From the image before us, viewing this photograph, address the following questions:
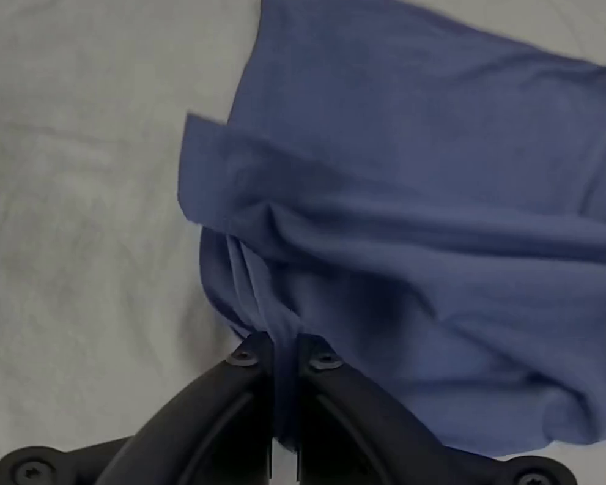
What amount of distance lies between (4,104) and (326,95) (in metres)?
0.252

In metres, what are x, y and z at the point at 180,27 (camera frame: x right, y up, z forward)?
(-0.098, 0.167, 0.226)

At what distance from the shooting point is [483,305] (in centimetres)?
16.4

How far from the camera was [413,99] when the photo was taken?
0.210 metres

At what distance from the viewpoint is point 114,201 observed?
0.563 feet

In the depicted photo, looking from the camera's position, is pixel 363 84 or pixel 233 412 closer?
pixel 233 412

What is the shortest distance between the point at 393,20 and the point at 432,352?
0.242m

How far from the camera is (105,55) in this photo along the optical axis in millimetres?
211

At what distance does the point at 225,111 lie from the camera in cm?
19.6

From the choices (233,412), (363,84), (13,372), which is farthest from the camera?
(363,84)

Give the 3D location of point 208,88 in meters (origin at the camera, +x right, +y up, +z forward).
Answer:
(-0.061, 0.098, 0.203)

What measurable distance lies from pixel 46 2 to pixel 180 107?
0.273 meters

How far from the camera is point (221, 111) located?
0.644ft

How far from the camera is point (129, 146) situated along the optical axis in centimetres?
18.4

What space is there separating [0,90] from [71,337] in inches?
8.76

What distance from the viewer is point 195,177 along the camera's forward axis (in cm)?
17.3

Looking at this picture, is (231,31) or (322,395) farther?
(231,31)

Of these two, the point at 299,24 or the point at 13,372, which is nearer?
the point at 13,372

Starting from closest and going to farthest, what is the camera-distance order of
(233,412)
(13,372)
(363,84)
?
(233,412), (13,372), (363,84)

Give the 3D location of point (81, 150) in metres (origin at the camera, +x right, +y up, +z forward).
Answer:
(-0.137, 0.052, 0.181)

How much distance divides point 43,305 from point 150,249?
0.069 metres

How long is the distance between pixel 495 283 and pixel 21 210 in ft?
0.892

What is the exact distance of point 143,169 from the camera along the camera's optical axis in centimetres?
17.9
